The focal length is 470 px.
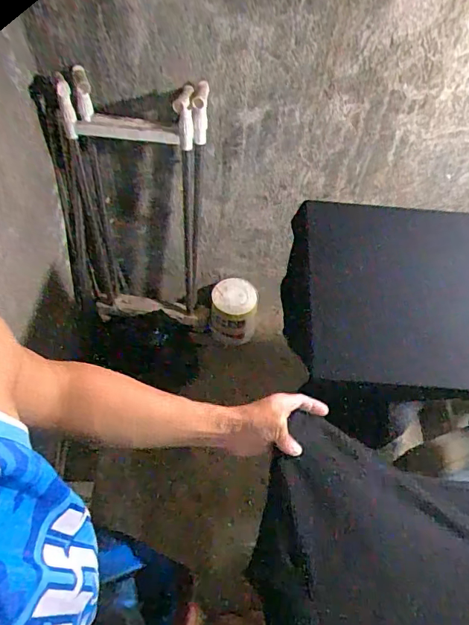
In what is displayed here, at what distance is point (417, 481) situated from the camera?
24.99 inches

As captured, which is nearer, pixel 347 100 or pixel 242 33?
pixel 242 33

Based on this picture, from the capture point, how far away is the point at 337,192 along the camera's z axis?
1374mm

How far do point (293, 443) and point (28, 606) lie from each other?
0.371 metres

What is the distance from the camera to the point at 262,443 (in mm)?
606

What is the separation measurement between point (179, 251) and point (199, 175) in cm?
34.9

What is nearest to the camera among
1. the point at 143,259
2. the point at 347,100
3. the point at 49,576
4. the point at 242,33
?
the point at 49,576

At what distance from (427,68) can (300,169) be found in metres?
0.387

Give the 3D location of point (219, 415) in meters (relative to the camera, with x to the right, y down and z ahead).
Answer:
(-0.018, 0.129, 0.586)

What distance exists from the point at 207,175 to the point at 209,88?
25.6cm

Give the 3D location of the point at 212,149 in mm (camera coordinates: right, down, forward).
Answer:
(-60, -450, 1287)

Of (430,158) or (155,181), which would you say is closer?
(430,158)

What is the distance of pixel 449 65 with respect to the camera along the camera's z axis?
3.481 ft

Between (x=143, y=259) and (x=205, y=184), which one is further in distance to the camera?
(x=143, y=259)

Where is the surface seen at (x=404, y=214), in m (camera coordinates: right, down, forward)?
(0.342, -0.197, 0.941)

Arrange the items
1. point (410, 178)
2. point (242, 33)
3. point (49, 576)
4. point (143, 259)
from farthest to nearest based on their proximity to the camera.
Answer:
point (143, 259)
point (410, 178)
point (242, 33)
point (49, 576)

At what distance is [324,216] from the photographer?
980mm

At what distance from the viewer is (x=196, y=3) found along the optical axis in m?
0.986

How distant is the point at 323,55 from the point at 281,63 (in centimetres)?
9.6

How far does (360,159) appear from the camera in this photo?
126.4cm

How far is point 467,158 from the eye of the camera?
125.2cm

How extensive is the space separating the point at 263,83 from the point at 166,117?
0.255 meters

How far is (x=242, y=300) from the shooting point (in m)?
1.620
